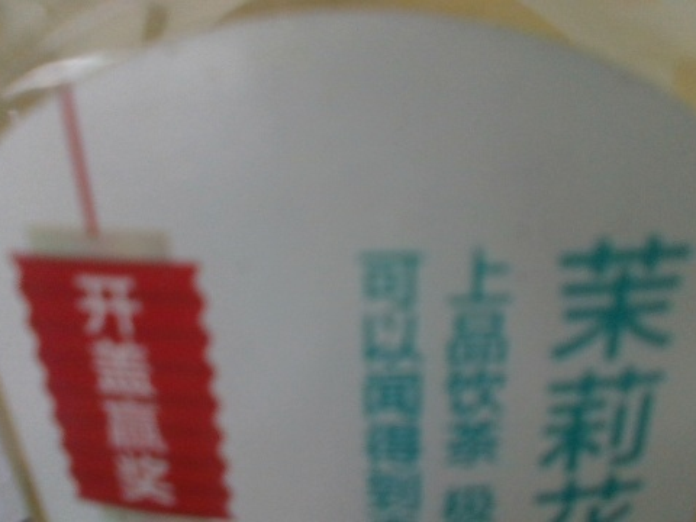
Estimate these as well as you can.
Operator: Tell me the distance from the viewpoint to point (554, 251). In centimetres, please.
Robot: ~11.3 centimetres
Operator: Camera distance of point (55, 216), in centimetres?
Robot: ~13.3 centimetres
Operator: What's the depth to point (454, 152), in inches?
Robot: ~4.5 inches
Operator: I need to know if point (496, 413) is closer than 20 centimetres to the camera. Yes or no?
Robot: yes
